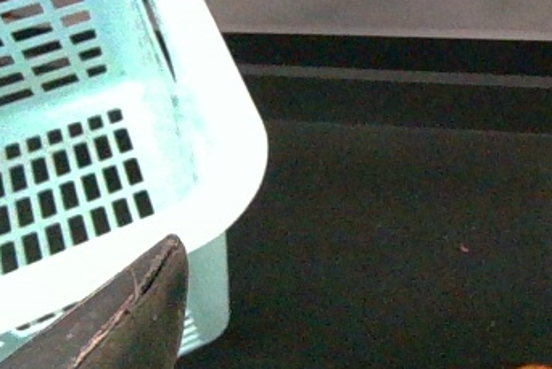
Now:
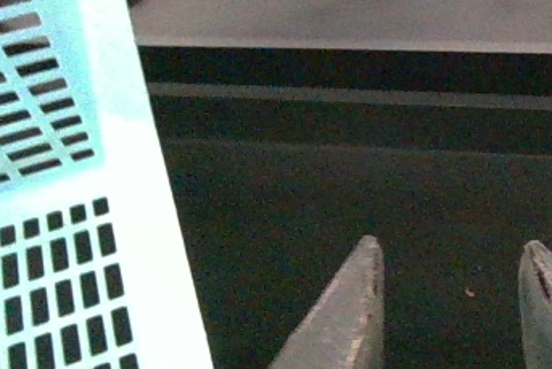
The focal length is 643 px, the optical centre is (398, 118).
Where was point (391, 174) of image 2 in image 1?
[392, 147]
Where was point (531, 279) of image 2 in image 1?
on the gripper
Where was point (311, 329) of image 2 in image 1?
on the gripper
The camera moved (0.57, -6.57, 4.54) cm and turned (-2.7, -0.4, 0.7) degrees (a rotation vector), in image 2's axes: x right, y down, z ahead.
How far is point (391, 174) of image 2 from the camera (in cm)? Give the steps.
Same point in image 1: (392, 147)
Lens distortion: small
Without the rotation = (392, 147) rotated by (2.7, 0.4, -0.7) degrees = (397, 117)
Disparity in y = 117 - 174 = -57 px
Pixels from centre = 117 - 118 = -1 px
Depth = (focal length × move down - pixels from centre × move ahead) / disparity = (643 × (-6.57) - (-1) × 4.54) / (-57) = (-4224.51 - (-4.54)) / (-57) = -4219.97 / (-57) = 74.0 cm
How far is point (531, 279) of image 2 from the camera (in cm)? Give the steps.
Same point in image 1: it moves with the camera, so can't triangulate
Depth ≈ 9.2 cm
